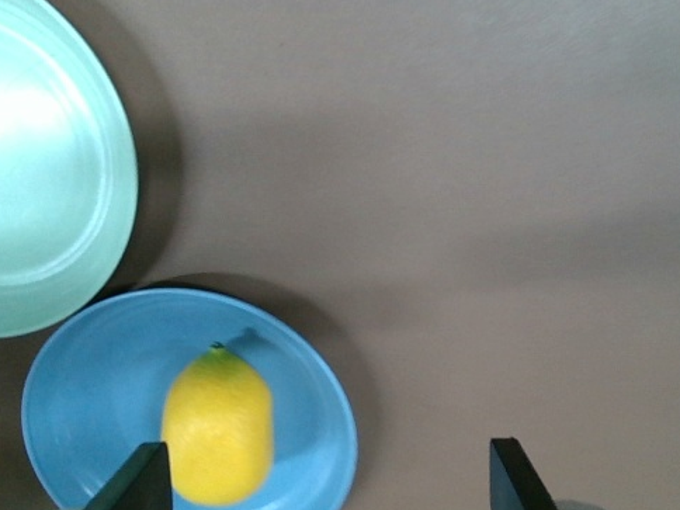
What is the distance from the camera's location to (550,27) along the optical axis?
0.851 ft

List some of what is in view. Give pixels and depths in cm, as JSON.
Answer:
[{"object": "blue plate", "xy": [83, 388], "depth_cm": 33.4}, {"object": "lemon", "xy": [217, 429], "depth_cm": 28.7}]

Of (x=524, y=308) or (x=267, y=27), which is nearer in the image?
(x=267, y=27)

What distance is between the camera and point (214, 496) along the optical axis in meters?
0.29

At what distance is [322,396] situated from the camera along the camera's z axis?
1.051ft

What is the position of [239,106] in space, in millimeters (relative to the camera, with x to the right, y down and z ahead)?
(-52, -77, 284)

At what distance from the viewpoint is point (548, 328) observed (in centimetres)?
31.0

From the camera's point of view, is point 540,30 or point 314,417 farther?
point 314,417

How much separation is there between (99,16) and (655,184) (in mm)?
300

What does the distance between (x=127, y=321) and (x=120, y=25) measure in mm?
158

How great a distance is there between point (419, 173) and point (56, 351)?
8.93 inches

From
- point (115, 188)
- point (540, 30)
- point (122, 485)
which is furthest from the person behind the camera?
point (115, 188)

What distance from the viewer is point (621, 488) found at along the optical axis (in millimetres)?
341

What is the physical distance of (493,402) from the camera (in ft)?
1.08

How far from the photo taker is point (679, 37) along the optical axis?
0.26 metres

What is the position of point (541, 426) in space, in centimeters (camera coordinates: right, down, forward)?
(12.5, 10.6, 33.1)

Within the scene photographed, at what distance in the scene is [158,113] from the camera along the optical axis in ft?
0.95

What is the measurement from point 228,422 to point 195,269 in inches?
3.45
